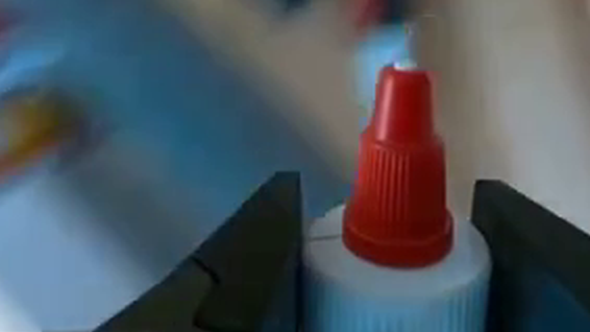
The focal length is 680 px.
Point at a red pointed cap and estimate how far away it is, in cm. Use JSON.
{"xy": [395, 224], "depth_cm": 8.4}
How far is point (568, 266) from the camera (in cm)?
7.6
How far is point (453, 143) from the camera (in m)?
0.242
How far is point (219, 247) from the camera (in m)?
0.079
